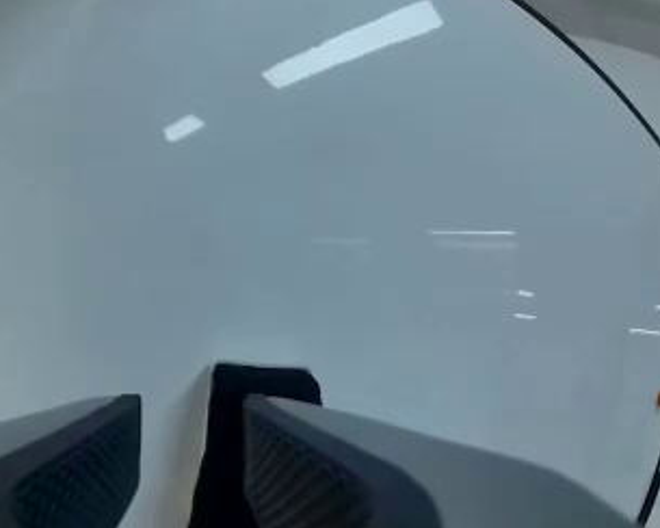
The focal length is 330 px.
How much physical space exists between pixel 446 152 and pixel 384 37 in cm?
11.6

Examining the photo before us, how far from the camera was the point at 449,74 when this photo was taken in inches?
11.75

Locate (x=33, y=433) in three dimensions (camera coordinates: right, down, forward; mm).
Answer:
(-65, 45, 52)

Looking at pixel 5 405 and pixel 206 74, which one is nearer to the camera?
pixel 5 405

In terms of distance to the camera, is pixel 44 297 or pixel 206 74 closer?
pixel 44 297

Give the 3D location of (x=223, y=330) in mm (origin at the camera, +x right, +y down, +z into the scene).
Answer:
(-61, 40, 187)

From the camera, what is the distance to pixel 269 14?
0.23 m

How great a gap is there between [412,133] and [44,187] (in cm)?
27.5

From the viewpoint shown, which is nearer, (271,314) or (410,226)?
(271,314)

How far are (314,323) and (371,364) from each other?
5.0cm

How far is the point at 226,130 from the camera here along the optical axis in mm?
199

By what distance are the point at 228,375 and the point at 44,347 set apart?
0.371ft

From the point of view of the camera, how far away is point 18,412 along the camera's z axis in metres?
0.13

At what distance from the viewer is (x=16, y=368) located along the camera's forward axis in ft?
0.42

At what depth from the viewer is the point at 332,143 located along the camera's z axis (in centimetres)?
23.1

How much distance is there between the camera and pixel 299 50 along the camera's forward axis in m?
0.23

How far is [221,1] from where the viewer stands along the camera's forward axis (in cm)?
20.8
